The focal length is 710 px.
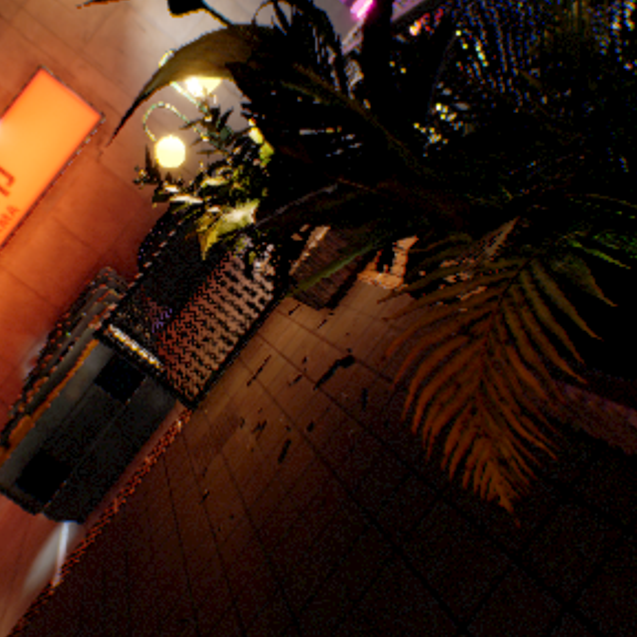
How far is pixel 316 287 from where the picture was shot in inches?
213

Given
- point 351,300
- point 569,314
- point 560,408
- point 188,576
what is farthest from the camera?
point 351,300

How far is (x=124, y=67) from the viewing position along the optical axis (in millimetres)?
14021

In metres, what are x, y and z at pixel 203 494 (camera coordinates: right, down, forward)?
(-0.87, 1.28, 5.23)

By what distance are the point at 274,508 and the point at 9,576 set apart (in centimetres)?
595

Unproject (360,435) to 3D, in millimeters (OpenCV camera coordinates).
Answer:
(198, 622, 4004)

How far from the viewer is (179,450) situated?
250 inches

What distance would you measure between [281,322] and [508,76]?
4256 mm

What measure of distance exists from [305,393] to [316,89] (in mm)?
2961

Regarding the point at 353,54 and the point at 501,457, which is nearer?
the point at 501,457

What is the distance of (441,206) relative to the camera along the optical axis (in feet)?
5.69

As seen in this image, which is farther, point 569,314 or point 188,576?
point 188,576

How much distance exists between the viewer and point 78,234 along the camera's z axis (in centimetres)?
1429

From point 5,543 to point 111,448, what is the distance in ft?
13.6

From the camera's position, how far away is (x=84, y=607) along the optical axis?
18.7 feet

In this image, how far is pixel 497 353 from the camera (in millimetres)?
1852

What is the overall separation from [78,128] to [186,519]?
429 inches

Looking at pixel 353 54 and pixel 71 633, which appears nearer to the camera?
pixel 353 54

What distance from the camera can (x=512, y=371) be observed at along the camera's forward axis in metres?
1.80

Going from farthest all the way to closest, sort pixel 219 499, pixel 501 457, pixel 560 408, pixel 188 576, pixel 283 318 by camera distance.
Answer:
pixel 283 318
pixel 219 499
pixel 188 576
pixel 560 408
pixel 501 457

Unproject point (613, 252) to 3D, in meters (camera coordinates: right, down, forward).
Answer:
(0.96, -0.23, 2.54)

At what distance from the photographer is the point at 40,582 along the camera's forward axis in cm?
720

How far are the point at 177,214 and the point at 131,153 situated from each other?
4.63 meters
